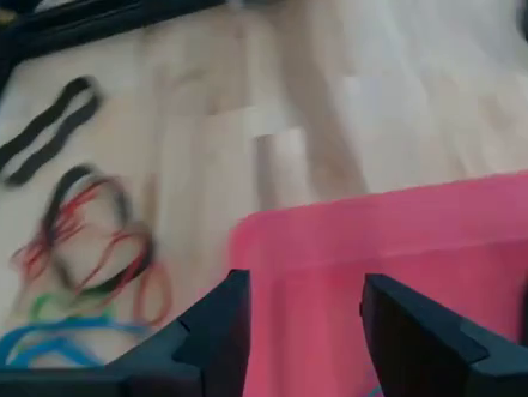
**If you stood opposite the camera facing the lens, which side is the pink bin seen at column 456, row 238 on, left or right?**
left

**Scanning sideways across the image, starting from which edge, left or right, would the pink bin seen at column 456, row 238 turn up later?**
left

